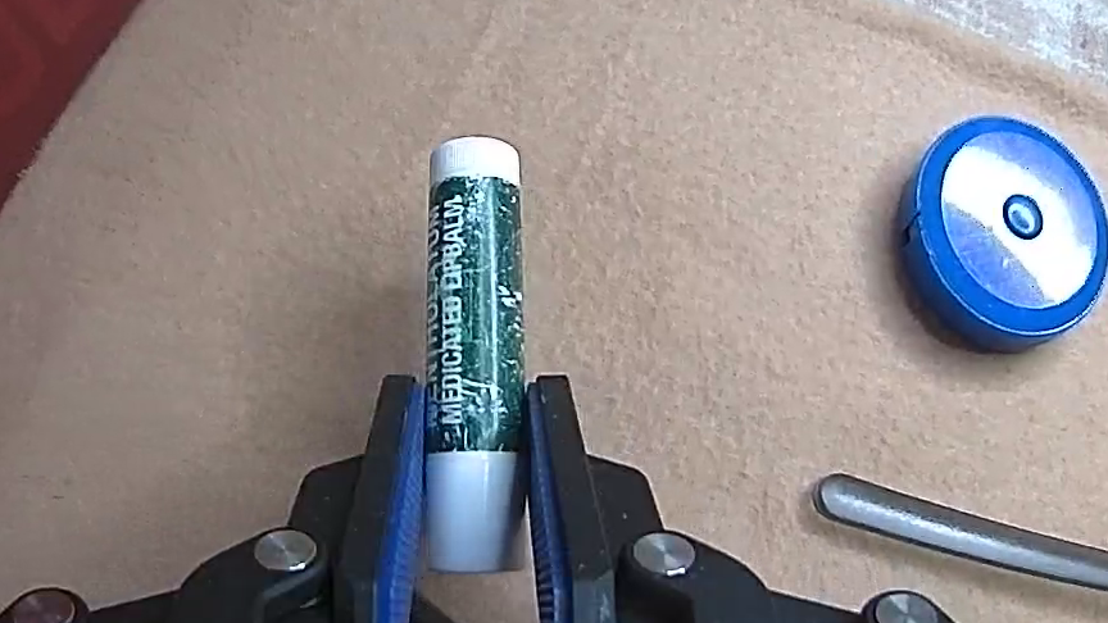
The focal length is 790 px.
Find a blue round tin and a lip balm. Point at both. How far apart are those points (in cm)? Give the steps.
Blue round tin: at (1006, 232), depth ~ 13.2 cm
Lip balm: at (473, 307), depth ~ 11.8 cm
Offset in the image plane ~ 10.6 cm
Depth offset = 13.2 - 11.8 = 1.4 cm
Straight-line distance = sqrt(offset in the image plane**2 + depth offset**2) = sqrt(10.6**2 + 1.4**2) = 10.7 cm
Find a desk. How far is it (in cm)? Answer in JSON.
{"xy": [240, 230], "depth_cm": 17.3}
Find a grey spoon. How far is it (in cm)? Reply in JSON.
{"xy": [1099, 569], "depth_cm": 10.7}
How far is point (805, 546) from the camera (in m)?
0.126
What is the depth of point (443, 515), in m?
0.108
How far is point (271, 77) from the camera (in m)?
0.191
